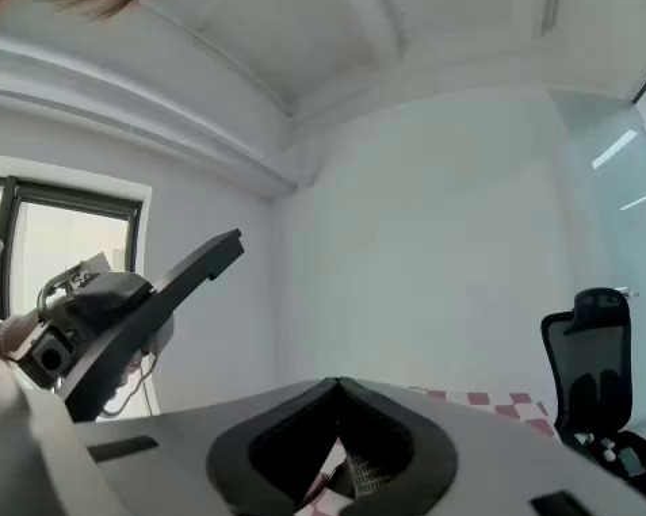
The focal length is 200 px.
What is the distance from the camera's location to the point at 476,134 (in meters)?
0.998

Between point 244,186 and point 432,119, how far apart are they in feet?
5.068

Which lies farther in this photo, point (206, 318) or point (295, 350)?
point (295, 350)

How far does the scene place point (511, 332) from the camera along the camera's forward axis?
0.823m

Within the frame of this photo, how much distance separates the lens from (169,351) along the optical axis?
1.061m

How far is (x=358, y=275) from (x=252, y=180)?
3.753 ft

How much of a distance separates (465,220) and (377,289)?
27.17 inches

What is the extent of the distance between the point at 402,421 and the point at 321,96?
2485 millimetres

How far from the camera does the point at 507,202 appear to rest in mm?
895

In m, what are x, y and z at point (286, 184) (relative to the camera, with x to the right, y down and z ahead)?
(-0.321, -0.638, 1.746)

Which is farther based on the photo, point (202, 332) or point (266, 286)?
point (266, 286)

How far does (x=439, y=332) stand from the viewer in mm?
1047

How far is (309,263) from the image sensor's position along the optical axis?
5.278 ft

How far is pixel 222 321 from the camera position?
140.0cm

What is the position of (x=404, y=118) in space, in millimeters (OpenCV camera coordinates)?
(568, -1027, 1279)

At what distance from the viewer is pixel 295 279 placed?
1.671 metres

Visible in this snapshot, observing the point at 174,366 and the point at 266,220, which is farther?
the point at 266,220

